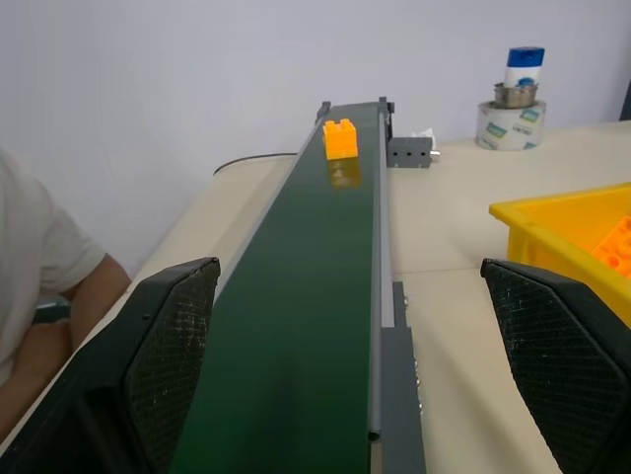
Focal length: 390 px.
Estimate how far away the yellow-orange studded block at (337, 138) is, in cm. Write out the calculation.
Actual span ≈ 3.4 cm
Opposite edges: (323, 140), (356, 137)
Span in pixels = sqrt((356 - 323)^2 + (140 - 137)^2) = 33 px
Depth = focal length * actual span / span in pixels = 390 * 3.4 / 33 = 40.2 cm
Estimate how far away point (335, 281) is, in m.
0.204
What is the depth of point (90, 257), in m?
0.662
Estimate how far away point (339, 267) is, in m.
0.216
